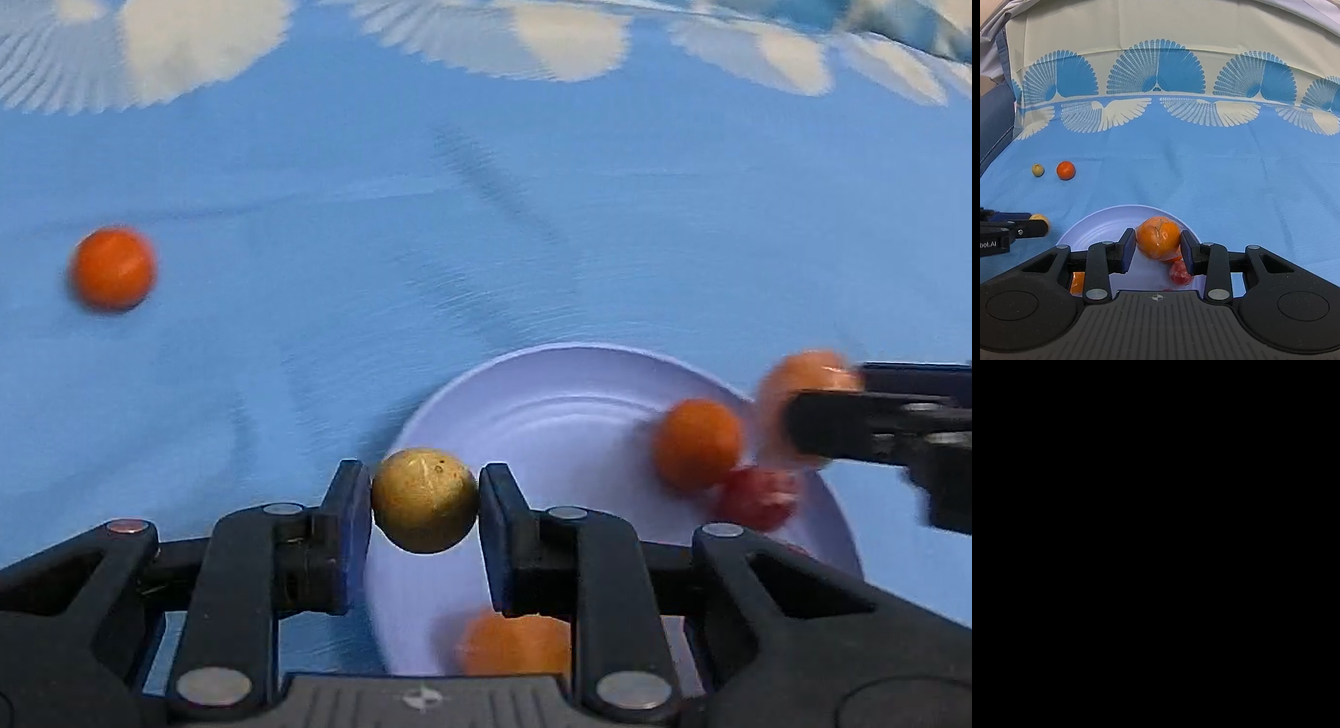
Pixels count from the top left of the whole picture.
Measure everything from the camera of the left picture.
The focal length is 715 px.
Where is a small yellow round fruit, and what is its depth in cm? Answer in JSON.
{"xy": [426, 502], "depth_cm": 13.7}
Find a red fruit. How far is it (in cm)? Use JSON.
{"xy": [762, 496], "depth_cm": 25.3}
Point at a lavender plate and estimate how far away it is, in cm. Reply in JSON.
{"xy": [546, 381], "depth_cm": 28.8}
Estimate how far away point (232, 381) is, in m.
0.281
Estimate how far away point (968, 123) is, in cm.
73.4
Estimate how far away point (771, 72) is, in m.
0.633
